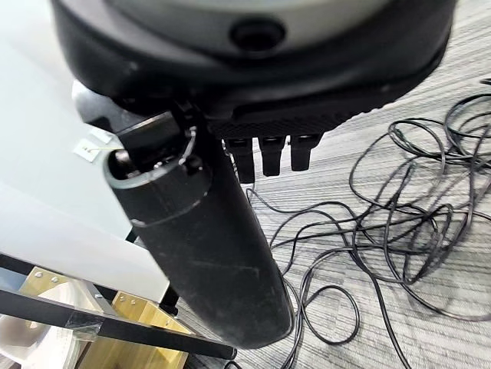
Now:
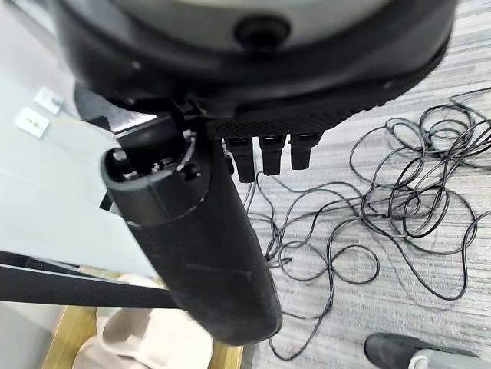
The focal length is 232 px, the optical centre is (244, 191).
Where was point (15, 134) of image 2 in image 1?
[72, 158]
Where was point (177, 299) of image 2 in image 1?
on the gripper
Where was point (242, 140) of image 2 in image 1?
on the gripper
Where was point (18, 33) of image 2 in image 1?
hidden
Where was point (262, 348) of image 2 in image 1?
out of view
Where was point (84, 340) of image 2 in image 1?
hidden
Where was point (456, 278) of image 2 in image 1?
out of view
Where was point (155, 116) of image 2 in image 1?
moved
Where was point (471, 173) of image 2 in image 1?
out of view
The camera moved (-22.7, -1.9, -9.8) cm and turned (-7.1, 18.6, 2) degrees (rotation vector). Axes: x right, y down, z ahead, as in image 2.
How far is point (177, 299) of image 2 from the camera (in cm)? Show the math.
In image 1: it moves with the camera, so can't triangulate
Depth ~ 8.1 cm
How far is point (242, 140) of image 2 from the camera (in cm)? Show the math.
In image 1: it moves with the camera, so can't triangulate
Depth ~ 10.5 cm
